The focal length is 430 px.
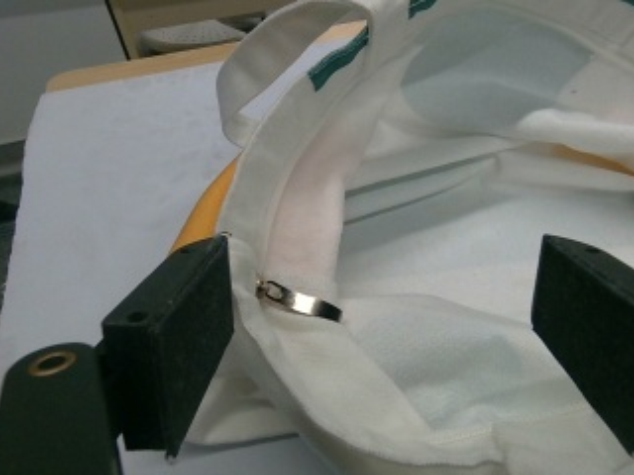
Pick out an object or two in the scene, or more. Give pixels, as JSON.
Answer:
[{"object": "small metal ring", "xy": [302, 301]}]

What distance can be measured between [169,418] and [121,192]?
0.248m

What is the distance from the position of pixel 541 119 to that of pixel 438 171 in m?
0.062

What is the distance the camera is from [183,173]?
0.991 ft

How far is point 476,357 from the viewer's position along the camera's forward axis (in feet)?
0.536

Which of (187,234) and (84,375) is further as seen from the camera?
(187,234)

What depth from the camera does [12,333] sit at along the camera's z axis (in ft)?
0.708

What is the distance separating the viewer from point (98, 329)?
215 mm

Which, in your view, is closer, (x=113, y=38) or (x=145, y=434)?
(x=145, y=434)

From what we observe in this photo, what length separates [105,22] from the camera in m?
1.213

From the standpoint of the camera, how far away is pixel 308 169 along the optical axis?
0.194 meters

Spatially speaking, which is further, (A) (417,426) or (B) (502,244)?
(B) (502,244)

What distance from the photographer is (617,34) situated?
0.713 ft

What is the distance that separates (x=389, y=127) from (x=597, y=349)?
7.47 inches

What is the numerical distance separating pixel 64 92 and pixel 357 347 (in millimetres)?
377

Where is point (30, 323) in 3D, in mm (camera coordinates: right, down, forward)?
(-142, 43, 220)

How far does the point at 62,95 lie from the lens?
39.0 cm

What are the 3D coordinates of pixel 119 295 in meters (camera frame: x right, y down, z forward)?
(-0.102, 0.031, 0.229)
